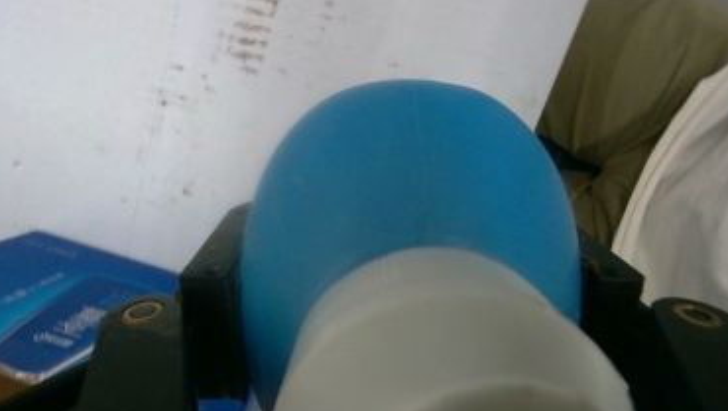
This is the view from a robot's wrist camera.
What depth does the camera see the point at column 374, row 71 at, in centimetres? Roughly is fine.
33 cm from the camera.
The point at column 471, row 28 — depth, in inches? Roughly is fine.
About 13 in from the camera.
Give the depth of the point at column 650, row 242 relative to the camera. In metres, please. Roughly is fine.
0.41 m, roughly.
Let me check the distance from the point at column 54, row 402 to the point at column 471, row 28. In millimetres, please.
About 336 mm, straight-line.
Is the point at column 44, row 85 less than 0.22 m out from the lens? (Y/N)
N
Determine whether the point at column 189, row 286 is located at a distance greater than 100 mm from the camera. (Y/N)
N
